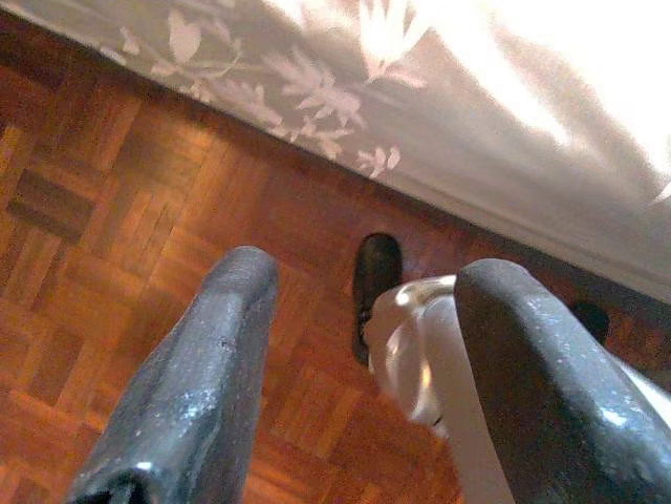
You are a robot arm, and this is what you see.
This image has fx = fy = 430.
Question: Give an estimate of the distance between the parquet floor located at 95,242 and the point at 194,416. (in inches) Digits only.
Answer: 28.6

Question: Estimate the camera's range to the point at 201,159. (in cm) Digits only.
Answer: 66.5

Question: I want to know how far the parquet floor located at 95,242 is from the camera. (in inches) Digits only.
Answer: 26.7

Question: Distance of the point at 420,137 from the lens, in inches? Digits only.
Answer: 12.1

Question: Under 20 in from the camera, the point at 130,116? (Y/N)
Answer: N

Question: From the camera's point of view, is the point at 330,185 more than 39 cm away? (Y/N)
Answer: Y

